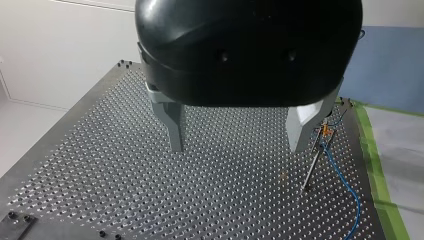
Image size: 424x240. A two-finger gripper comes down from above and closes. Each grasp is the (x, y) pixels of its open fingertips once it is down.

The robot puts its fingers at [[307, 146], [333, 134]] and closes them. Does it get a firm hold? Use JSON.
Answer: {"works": true}

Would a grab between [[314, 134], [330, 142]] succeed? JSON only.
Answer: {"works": true}

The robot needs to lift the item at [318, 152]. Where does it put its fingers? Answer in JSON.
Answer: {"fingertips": [[312, 136], [329, 144]]}

